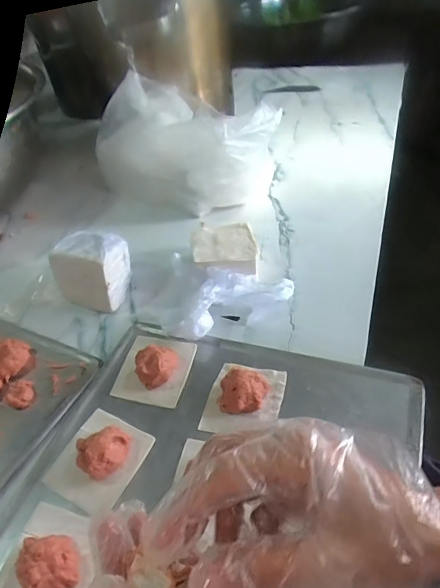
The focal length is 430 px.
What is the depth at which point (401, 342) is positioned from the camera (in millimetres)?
1448

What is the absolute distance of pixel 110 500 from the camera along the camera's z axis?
0.384 m

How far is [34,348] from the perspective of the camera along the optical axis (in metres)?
0.522

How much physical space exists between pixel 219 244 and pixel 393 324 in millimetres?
1136

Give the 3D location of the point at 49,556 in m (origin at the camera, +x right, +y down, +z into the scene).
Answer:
(-0.132, 0.203, 0.334)

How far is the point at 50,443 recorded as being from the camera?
43.0 cm

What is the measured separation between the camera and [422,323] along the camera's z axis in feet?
4.838

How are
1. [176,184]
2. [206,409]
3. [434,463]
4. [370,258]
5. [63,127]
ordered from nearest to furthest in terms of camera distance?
[206,409] < [434,463] < [370,258] < [176,184] < [63,127]

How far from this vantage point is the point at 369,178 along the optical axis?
0.786 m

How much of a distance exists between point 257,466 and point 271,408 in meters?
0.243

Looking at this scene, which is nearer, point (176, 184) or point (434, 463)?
point (434, 463)

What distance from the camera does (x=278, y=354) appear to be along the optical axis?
0.473 meters

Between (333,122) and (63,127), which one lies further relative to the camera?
(63,127)

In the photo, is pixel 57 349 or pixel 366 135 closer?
pixel 57 349

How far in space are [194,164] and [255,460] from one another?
1.587 feet

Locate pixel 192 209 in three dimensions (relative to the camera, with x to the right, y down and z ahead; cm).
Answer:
(-4.4, -13.4, 68.7)

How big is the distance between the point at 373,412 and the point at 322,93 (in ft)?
2.788

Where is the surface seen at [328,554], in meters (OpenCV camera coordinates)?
(0.045, 0.108, 0.179)

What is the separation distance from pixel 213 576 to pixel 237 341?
1.057 ft

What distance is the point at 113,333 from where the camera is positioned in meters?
0.531

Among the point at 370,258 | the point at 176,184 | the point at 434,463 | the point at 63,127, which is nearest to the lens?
the point at 434,463

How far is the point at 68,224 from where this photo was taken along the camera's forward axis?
71.7 cm

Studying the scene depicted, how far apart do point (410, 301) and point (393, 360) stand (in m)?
0.266
